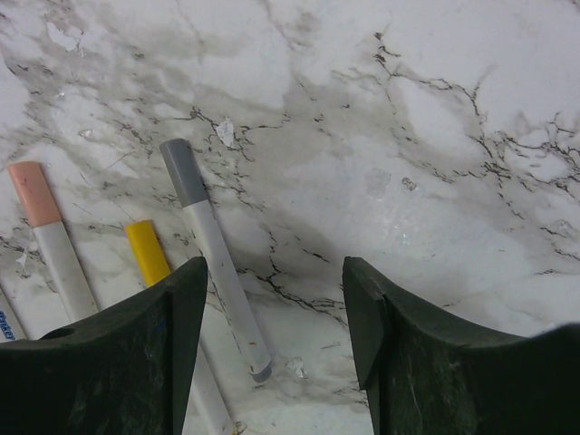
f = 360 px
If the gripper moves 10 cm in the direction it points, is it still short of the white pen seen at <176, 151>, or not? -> No.
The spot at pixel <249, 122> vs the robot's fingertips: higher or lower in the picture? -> Higher.
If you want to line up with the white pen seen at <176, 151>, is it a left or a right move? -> Left.
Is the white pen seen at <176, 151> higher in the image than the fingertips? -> Yes.
